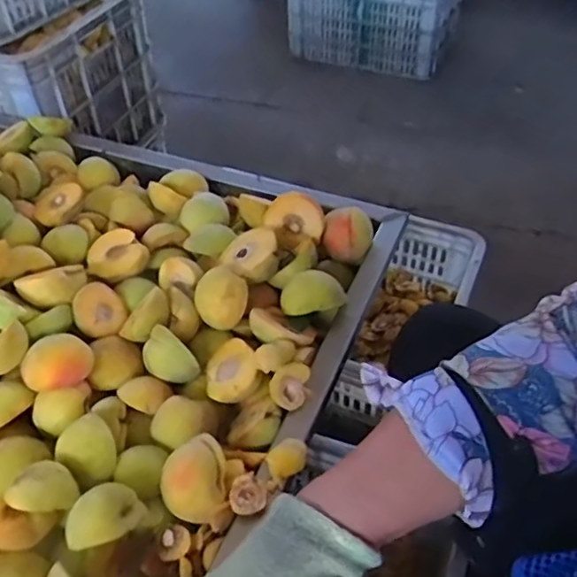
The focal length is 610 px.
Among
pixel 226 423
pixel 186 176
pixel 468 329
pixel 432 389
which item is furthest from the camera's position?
pixel 186 176

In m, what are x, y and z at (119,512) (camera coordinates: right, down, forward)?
(-0.128, 0.170, 0.458)

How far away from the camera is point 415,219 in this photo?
102.3 cm

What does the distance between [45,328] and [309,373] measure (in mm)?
260

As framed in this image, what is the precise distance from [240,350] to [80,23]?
727 mm

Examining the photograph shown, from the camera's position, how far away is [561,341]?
333 millimetres

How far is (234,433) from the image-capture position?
552mm

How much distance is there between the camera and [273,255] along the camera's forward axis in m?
0.63

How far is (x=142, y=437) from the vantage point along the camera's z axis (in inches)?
22.34

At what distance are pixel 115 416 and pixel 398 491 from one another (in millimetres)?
308

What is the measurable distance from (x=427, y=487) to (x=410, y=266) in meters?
0.80

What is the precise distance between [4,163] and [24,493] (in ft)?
1.52

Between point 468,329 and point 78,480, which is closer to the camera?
point 78,480

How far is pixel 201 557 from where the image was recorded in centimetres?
47.4

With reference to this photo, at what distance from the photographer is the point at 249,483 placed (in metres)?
0.49

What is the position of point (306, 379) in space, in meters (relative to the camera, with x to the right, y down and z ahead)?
(0.017, 0.084, 0.564)

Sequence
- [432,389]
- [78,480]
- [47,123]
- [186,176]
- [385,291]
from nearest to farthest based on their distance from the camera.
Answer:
[432,389], [78,480], [186,176], [47,123], [385,291]

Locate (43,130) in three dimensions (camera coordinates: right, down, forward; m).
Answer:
(-0.353, -0.228, 0.874)

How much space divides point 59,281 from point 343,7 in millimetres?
1734

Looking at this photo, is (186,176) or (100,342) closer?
(100,342)

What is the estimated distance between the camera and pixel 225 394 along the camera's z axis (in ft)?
1.85

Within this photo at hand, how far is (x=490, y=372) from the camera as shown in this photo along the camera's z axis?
33.8cm

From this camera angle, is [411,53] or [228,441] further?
[411,53]
